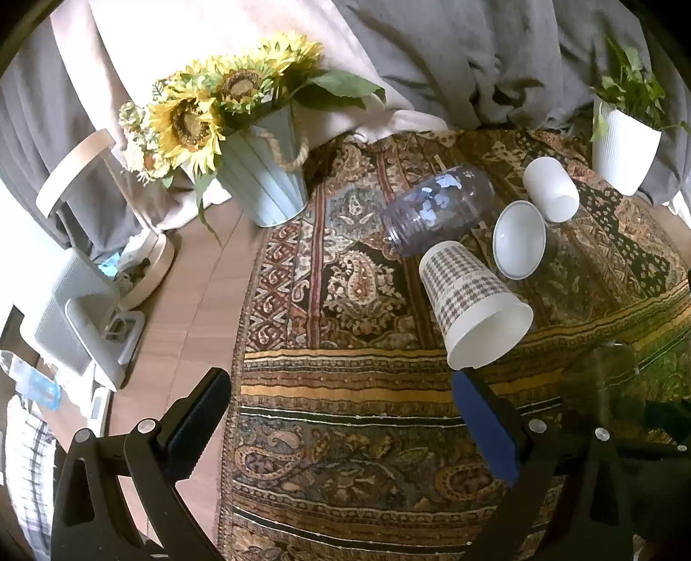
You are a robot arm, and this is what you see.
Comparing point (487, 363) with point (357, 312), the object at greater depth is point (357, 312).
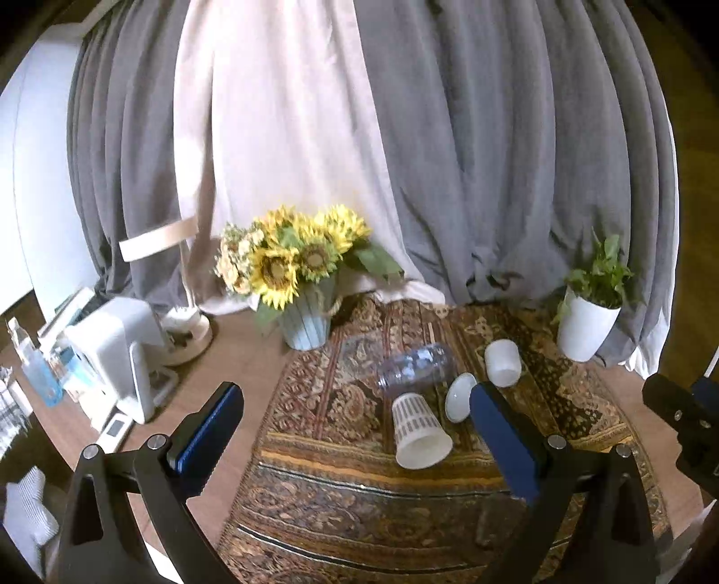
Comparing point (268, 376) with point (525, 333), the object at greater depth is point (525, 333).
